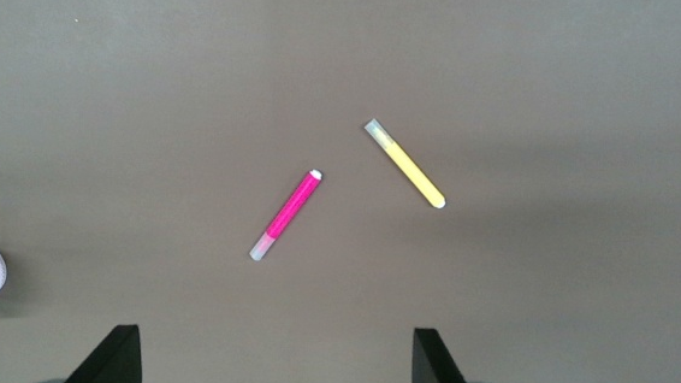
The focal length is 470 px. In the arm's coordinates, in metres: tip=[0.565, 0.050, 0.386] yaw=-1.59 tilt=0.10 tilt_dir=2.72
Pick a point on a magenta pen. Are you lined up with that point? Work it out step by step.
Magenta pen: at (305, 189)
Where the gripper would land: (312, 152)
Error right in the picture ≈ -0.009 m
Error up in the picture ≈ -0.042 m
Picture right, in the arm's axes = (cos(yaw), sin(yaw)) = (cos(-1.59), sin(-1.59)) = (-0.019, -1.000)
Picture up, in the arm's axes = (-sin(yaw), cos(yaw)) = (1.000, -0.019)
Move = error right · picture right + error up · picture up = -0.009 · (-0.019, -1.000) + (-0.042) · (1.000, -0.019) = (-0.042, 0.010) m
Goal = tip + move = (0.565, 0.050) + (-0.042, 0.010) = (0.523, 0.060) m
Length of the move = √((-0.042)² + 0.010²) = 0.043 m
Lined up (within 0.02 m)? 0.043 ≥ 0.02, so no
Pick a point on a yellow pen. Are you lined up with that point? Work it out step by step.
Yellow pen: at (412, 171)
Where the gripper would land: (312, 152)
Error right in the picture ≈ 0.115 m
Error up in the picture ≈ -0.021 m
Picture right, in the arm's axes = (cos(yaw), sin(yaw)) = (cos(-1.59), sin(-1.59)) = (-0.019, -1.000)
Picture up, in the arm's axes = (-sin(yaw), cos(yaw)) = (1.000, -0.019)
Move = error right · picture right + error up · picture up = 0.115 · (-0.019, -1.000) + (-0.021) · (1.000, -0.019) = (-0.023, -0.115) m
Goal = tip + move = (0.565, 0.050) + (-0.023, -0.115) = (0.542, -0.065) m
Length of the move = √((-0.023)² + (-0.115)²) = 0.117 m
Lined up (within 0.02 m)? 0.117 ≥ 0.02, so no
